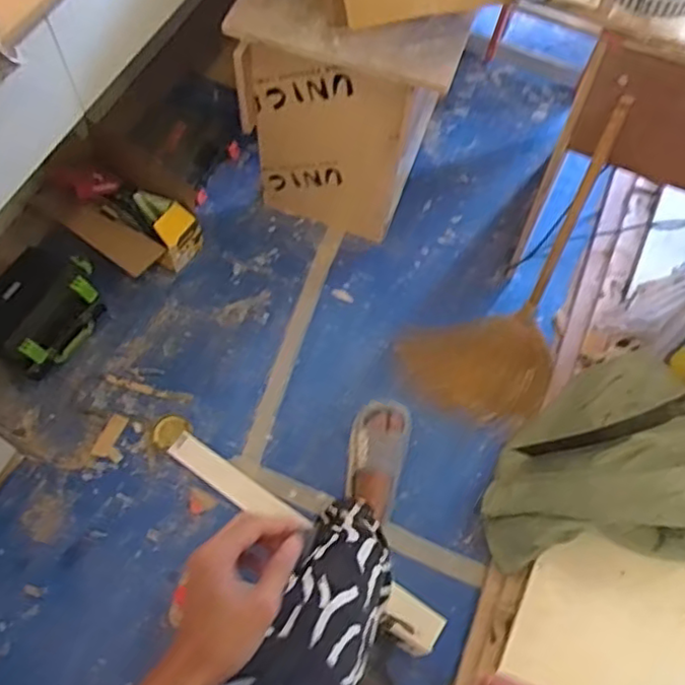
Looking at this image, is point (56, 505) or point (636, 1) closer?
point (636, 1)

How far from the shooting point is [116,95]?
2148 mm

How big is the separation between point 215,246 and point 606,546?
1.251m

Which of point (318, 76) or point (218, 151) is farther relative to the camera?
point (218, 151)

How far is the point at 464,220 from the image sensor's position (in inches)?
78.58

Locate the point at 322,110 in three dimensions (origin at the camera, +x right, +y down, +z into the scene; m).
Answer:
(-0.049, -0.561, 1.578)

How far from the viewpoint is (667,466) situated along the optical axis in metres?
1.262

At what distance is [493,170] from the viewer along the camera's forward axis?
207.4 cm

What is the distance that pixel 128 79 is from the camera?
2.135m

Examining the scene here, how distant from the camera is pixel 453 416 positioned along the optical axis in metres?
1.660

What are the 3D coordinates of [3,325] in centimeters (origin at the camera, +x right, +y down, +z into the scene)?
(-80.7, -4.1, 154.6)

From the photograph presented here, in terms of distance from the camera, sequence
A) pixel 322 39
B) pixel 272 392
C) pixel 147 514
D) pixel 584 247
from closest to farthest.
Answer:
pixel 322 39
pixel 147 514
pixel 272 392
pixel 584 247

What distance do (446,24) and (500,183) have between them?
78.6cm

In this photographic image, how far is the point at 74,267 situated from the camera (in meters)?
1.668

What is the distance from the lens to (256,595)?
1.576 ft

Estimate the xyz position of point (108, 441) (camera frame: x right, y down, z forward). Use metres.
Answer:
(-0.569, 0.241, 1.589)

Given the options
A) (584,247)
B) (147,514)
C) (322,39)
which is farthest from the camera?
(584,247)

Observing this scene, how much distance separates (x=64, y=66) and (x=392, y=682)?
1355mm

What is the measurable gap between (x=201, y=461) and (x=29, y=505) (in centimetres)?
39.8

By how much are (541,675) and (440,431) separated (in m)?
0.562

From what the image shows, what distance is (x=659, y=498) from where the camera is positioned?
1.239 metres

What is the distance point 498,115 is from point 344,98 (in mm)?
873

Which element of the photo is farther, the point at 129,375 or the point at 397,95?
the point at 129,375
